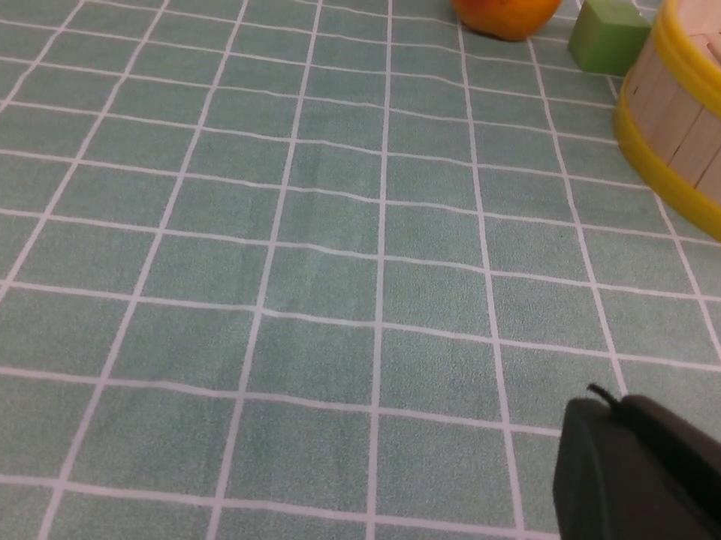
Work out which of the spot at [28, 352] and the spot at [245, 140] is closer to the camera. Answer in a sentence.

In the depth comparison of the spot at [28, 352] and the spot at [245, 140], the closer one is the spot at [28, 352].

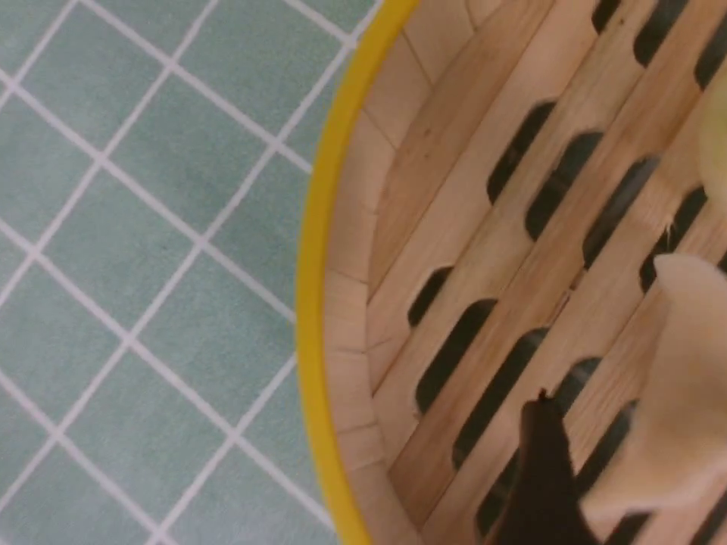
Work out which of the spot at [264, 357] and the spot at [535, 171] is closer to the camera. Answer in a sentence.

In the depth comparison of the spot at [264, 357] and the spot at [535, 171], the closer one is the spot at [535, 171].

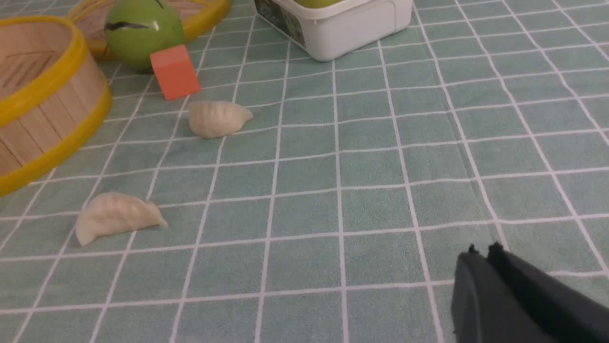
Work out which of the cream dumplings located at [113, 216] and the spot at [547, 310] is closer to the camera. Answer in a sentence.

In the depth comparison of the cream dumplings located at [113, 216] and the spot at [547, 310], the closer one is the spot at [547, 310].

